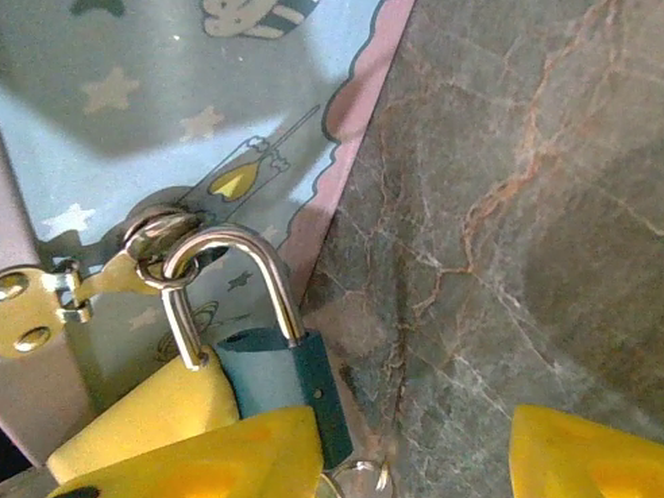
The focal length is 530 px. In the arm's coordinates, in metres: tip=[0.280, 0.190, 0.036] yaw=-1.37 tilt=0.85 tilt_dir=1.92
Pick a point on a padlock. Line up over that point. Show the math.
Padlock: at (281, 377)
Spot straight below the gripper: (492, 369)
Gap right in the image ~ -0.026 m
Gap up in the image ~ 0.000 m
Image right, in the arm's axes = (cos(yaw), sin(yaw)) = (cos(-1.37), sin(-1.37)) = (0.199, -0.980)
Image up, in the arm's axes = (-sin(yaw), cos(yaw)) = (0.980, 0.199)
Move = gap right * image right + gap up * image up = -0.026 * (0.199, -0.980) + 0.000 * (0.980, 0.199) = (-0.005, 0.025) m
Target = tip + move = (0.280, 0.190) + (-0.005, 0.025) = (0.275, 0.215) m
Length of the move = sqrt((-0.005)**2 + 0.025**2) = 0.025 m
Lined up before the move (within 0.02 m)? 0.025 >= 0.02, so no
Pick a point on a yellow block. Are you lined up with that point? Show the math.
Yellow block: at (143, 415)
Spot straight below the gripper: (492, 369)
Gap right in the image ~ -0.042 m
Gap up in the image ~ -0.007 m
Image right, in the arm's axes = (cos(yaw), sin(yaw)) = (cos(-1.37), sin(-1.37)) = (0.199, -0.980)
Image up, in the arm's axes = (-sin(yaw), cos(yaw)) = (0.980, 0.199)
Move = gap right * image right + gap up * image up = -0.042 * (0.199, -0.980) + (-0.007) * (0.980, 0.199) = (-0.015, 0.040) m
Target = tip + move = (0.280, 0.190) + (-0.015, 0.040) = (0.265, 0.230) m
Length of the move = sqrt((-0.015)**2 + 0.040**2) = 0.043 m
Lined up (within 0.02 m)? 0.043 >= 0.02, so no
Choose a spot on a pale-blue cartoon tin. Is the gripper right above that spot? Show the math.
Pale-blue cartoon tin: at (178, 88)
Spot straight below the gripper: (492, 369)
Gap right in the image ~ -0.029 m
Gap up in the image ~ 0.059 m
Image right, in the arm's axes = (cos(yaw), sin(yaw)) = (cos(-1.37), sin(-1.37)) = (0.199, -0.980)
Image up, in the arm's axes = (-sin(yaw), cos(yaw)) = (0.980, 0.199)
Move = gap right * image right + gap up * image up = -0.029 * (0.199, -0.980) + 0.059 * (0.980, 0.199) = (0.052, 0.040) m
Target = tip + move = (0.280, 0.190) + (0.052, 0.040) = (0.332, 0.230) m
Length of the move = sqrt(0.052**2 + 0.040**2) = 0.066 m
Lined up (within 0.02 m)? 0.066 >= 0.02, so no
